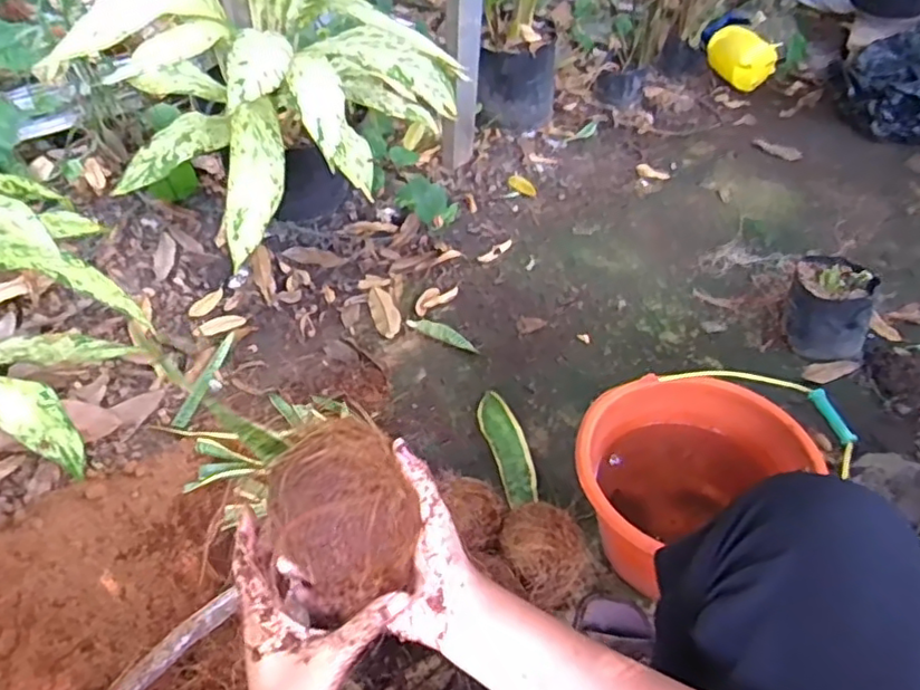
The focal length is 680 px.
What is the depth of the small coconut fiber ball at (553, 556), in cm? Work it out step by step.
Endpoints: (519, 506), (575, 602)
True size ≈ 14.4 cm
Size in the image = √((575 - 519)² + (602 - 506)²) = 111 px
Distance = focal length × true size / size in the image = 680 × 14.4 / 111 = 88.2 cm
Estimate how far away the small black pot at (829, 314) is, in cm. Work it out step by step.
Endpoints: (832, 256), (832, 362)
True size ≈ 18.2 cm
Size in the image = 362 - 256 = 106 px
Distance = focal length × true size / size in the image = 680 × 18.2 / 106 = 116.8 cm
